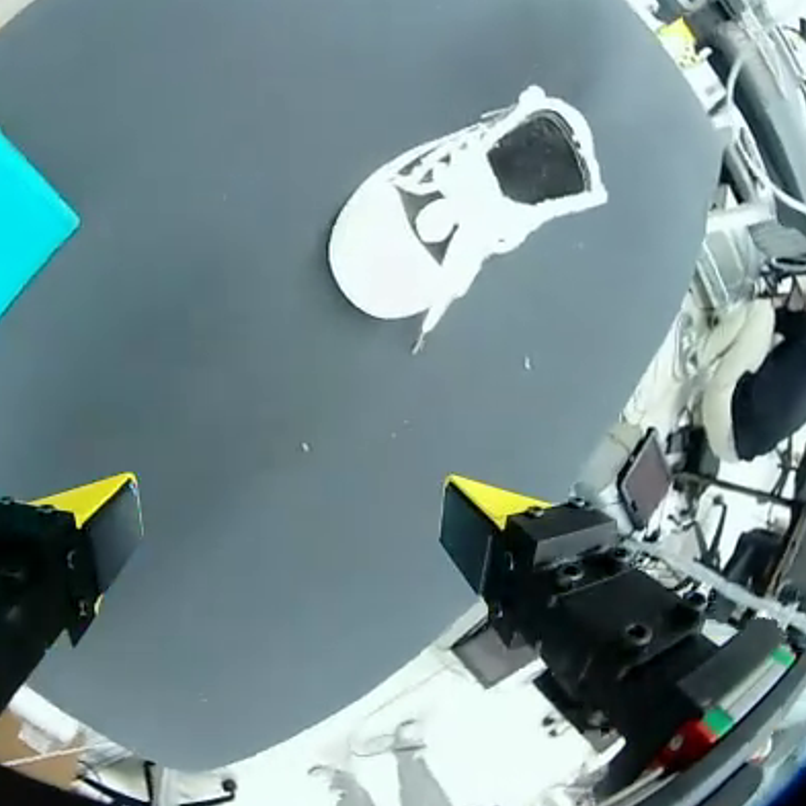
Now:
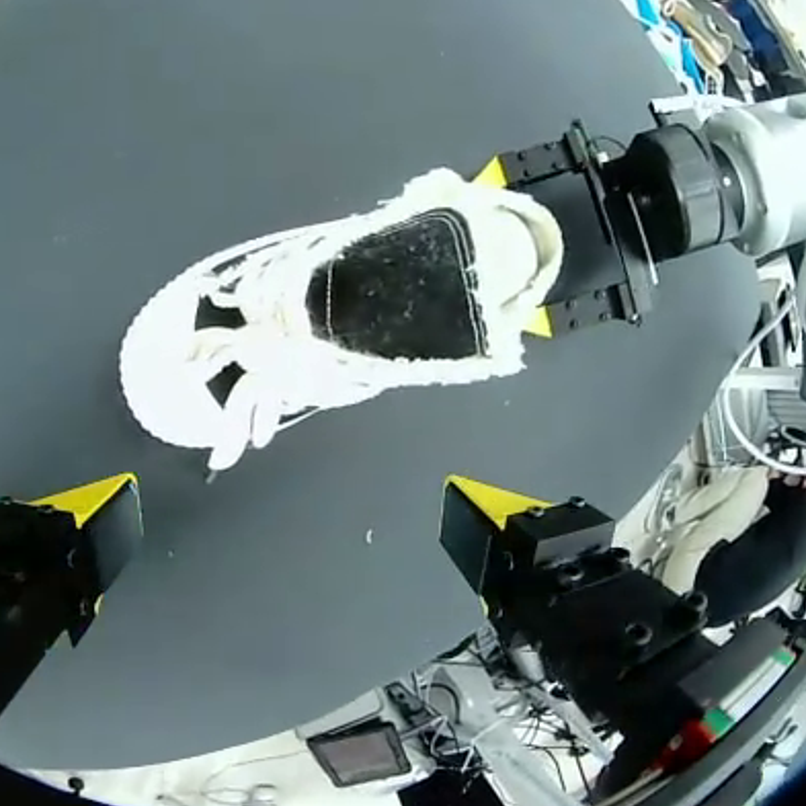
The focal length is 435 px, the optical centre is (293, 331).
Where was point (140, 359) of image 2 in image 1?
[364, 255]
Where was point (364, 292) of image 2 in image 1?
[517, 165]
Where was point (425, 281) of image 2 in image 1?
[550, 150]
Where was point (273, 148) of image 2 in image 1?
[375, 92]
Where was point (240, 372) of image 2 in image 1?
[453, 236]
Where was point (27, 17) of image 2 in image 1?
[85, 19]
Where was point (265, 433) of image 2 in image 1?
[467, 281]
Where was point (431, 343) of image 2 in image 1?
[562, 186]
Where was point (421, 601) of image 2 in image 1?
[571, 407]
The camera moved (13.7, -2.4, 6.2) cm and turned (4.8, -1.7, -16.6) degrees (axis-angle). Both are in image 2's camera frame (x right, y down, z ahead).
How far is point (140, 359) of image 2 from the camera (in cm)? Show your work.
In image 1: (364, 255)
Lens distortion: small
Corrected for the turn = (364, 255) rotated by (-4.8, 1.7, 16.6) degrees = (390, 316)
Shift in x = 390 - 140 = 250 px
Pixels from centre = 390 - 293 = 97 px
Depth = (focal length × move right - pixels from centre × move ahead) / shift = (435 × 13.7 - 97 × 6.2) / 250 = (5959.5 - 601.4) / 250 = 5358.1 / 250 = 21.4 cm
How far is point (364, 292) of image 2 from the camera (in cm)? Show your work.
In image 1: (517, 165)
Lens distortion: too large to triangulate
Depth ≈ 16.7 cm
